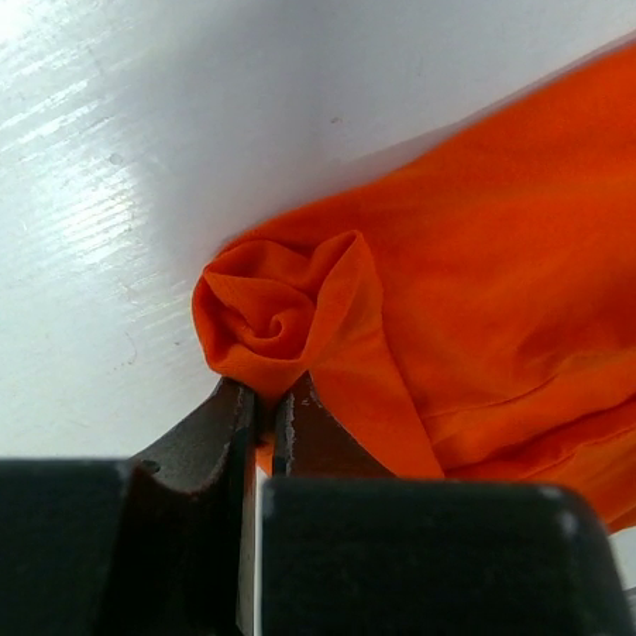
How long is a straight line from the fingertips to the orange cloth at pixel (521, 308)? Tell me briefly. The separation between the fingertips and the orange cloth at pixel (521, 308) measures 7.8cm.
